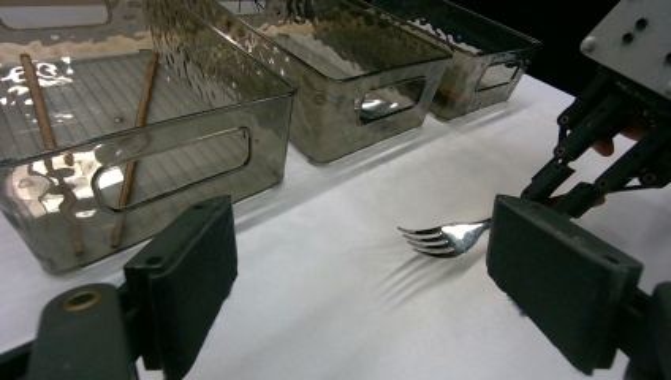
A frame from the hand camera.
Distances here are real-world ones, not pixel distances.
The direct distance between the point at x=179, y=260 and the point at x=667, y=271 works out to 357 mm.
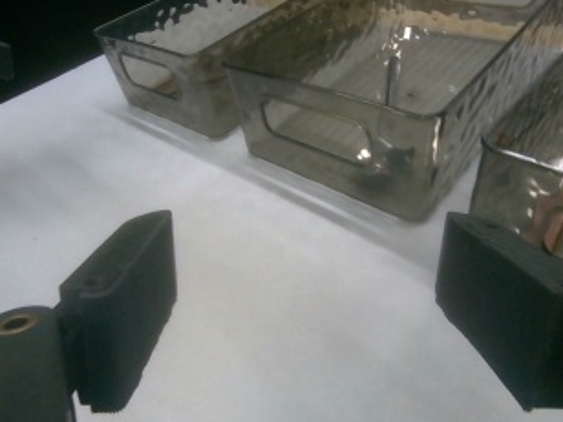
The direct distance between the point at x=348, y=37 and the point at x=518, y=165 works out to 254 mm.
